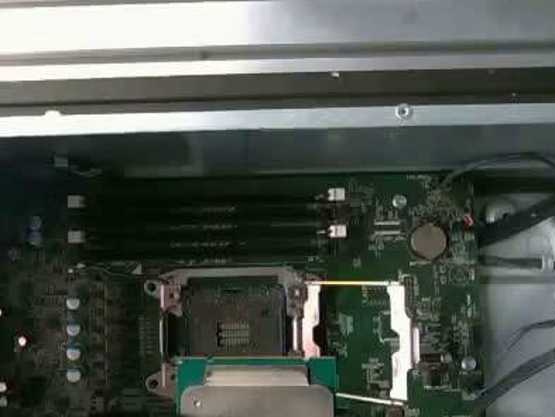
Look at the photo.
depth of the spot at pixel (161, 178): 0.328m
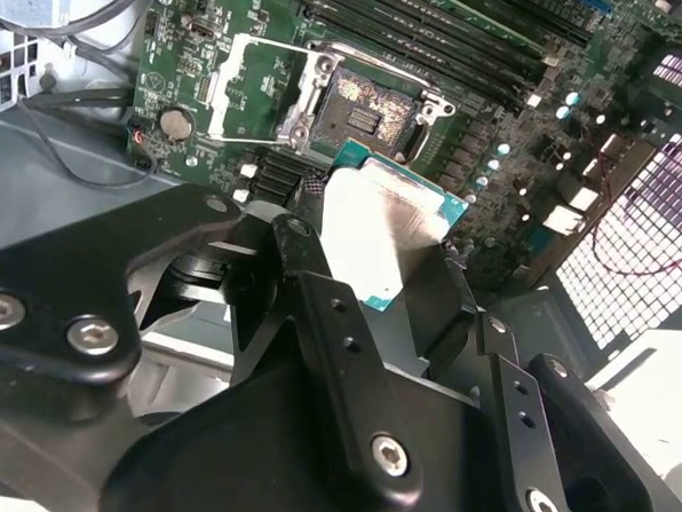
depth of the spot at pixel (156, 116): 0.301m
